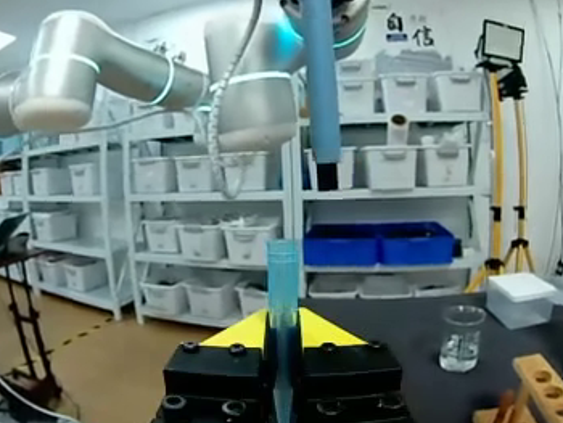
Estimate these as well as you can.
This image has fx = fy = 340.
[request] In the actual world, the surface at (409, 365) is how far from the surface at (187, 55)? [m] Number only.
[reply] 2.84
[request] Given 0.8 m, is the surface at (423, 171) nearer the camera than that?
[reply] No.
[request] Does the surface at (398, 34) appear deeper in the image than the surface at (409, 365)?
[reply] Yes.
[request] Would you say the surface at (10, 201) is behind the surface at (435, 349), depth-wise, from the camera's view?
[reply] Yes.
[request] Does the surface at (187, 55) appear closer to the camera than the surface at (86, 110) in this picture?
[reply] No.
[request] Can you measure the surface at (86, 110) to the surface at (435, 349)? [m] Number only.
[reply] 0.66
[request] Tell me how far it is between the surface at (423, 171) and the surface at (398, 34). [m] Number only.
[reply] 1.16
